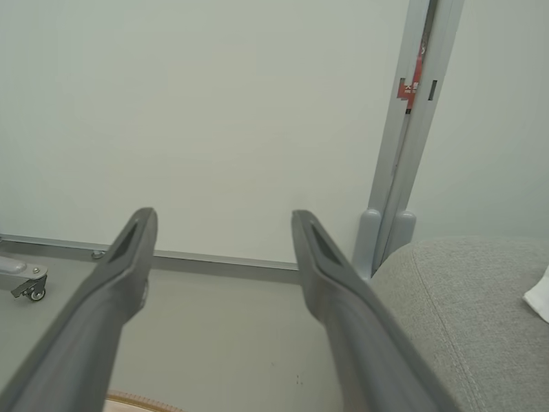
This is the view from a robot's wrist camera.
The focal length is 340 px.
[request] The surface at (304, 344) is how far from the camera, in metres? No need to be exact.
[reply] Its depth is about 0.71 m.
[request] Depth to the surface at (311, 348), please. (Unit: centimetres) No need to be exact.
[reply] 70 cm.
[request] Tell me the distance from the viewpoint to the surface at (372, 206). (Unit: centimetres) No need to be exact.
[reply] I'd say 75 cm.
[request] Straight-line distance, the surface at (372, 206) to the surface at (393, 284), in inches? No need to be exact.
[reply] Looks like 12 in.
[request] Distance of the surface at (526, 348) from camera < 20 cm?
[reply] no
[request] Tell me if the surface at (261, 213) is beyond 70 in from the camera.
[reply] no
